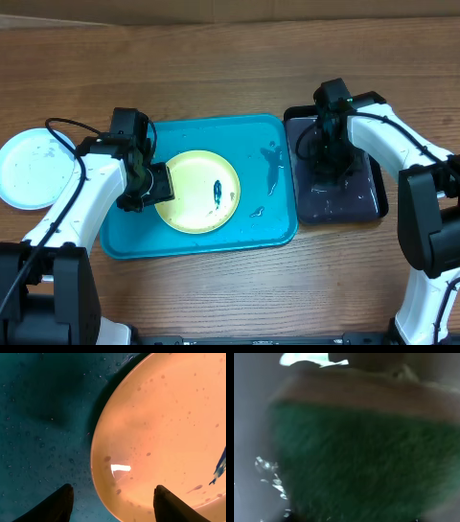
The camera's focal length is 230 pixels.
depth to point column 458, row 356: 0.066 metres.
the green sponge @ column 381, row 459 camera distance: 0.061 metres.
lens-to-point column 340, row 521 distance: 0.068 metres.
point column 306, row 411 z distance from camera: 0.059 metres.
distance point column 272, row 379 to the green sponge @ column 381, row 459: 0.042 metres.
